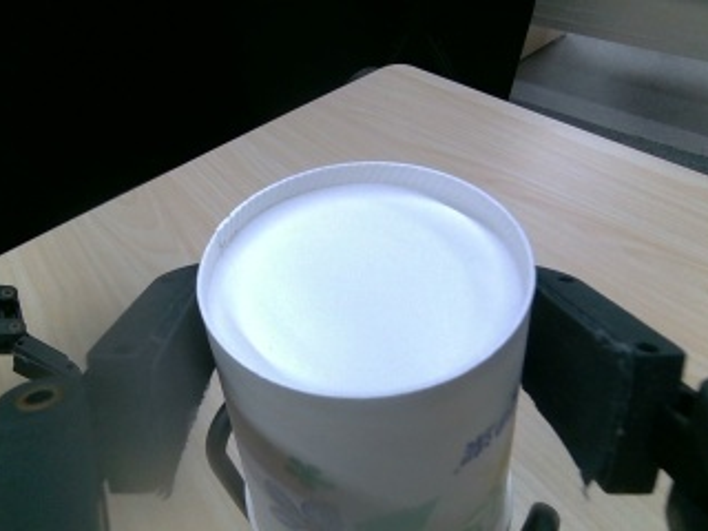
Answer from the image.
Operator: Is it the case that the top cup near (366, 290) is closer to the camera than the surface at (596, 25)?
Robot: Yes
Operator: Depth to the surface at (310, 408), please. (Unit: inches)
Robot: Approx. 2.6 in
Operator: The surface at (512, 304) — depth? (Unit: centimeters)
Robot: Approx. 7.7 cm
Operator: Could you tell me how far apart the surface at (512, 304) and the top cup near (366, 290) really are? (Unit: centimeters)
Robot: Approx. 2.3 cm
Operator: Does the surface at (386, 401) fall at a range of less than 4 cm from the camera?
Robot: No
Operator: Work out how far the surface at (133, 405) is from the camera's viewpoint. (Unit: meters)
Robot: Approx. 0.066 m
